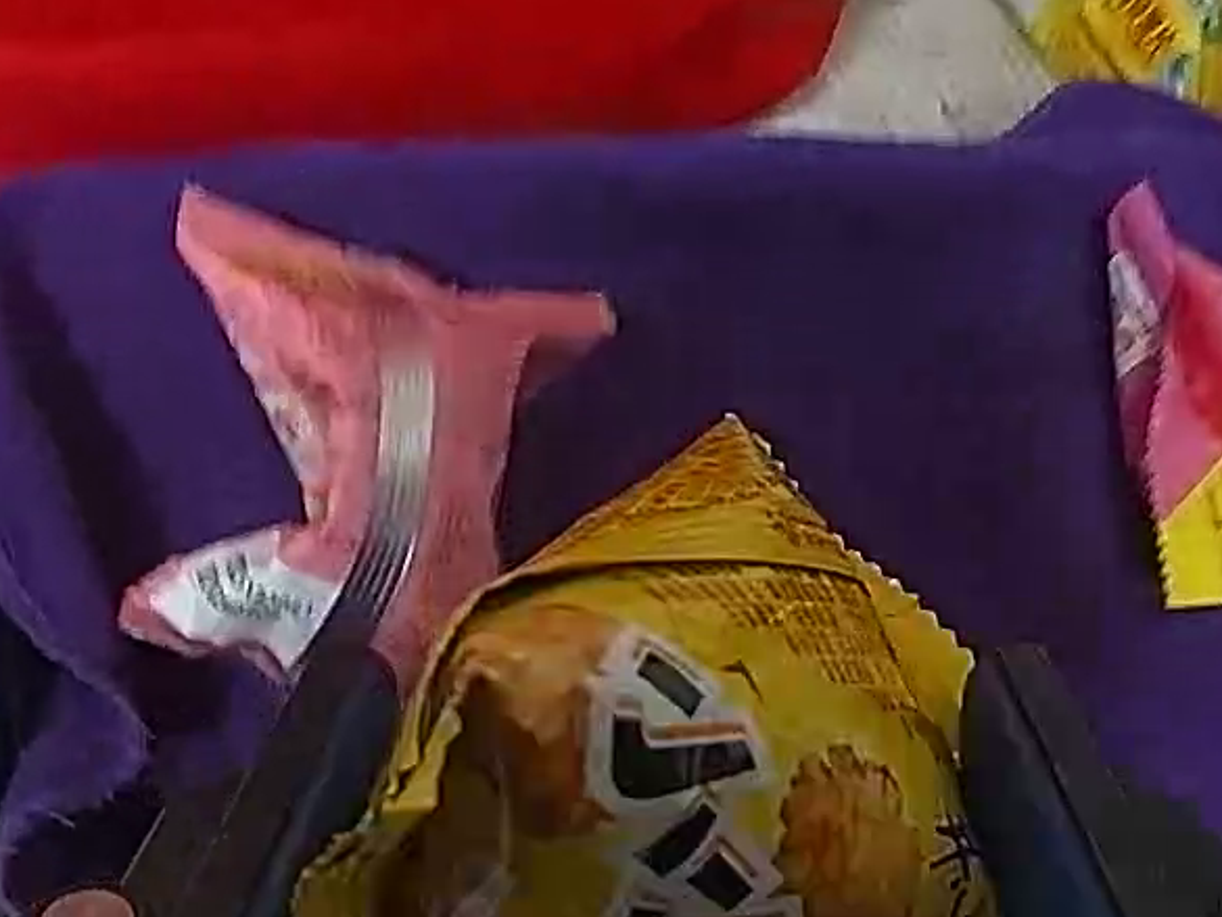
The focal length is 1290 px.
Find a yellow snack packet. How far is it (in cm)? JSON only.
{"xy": [671, 811], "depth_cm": 9.0}
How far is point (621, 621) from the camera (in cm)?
9.3
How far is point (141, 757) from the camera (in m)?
0.183
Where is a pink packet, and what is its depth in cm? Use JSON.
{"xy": [310, 312], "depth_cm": 19.6}
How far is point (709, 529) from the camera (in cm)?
10.5
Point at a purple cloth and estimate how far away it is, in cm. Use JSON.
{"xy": [903, 312], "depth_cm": 31.0}
